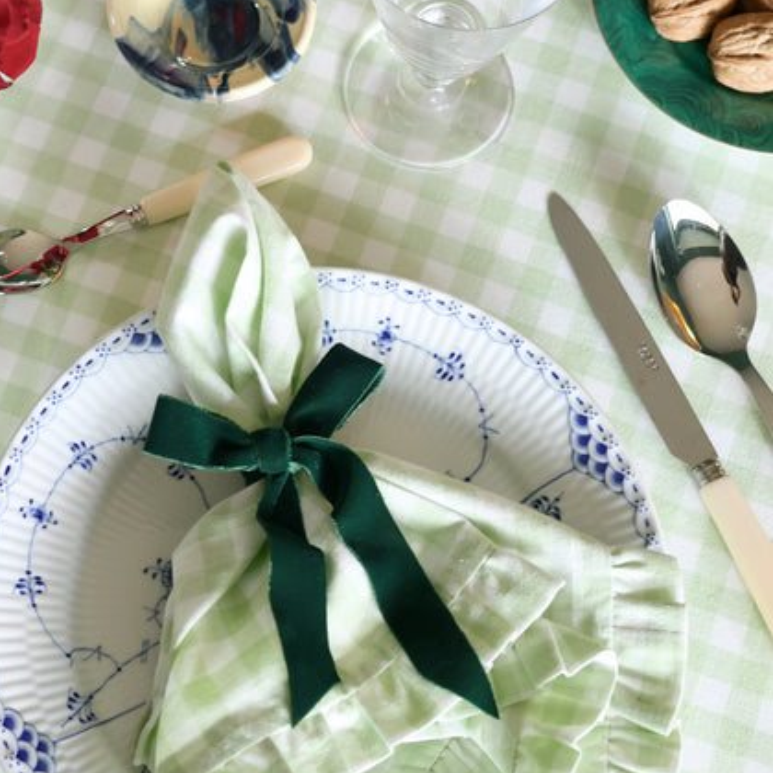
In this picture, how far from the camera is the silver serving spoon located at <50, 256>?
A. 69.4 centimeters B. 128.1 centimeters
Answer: A
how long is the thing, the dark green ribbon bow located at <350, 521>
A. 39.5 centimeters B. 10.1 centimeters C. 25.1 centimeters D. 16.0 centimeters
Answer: D
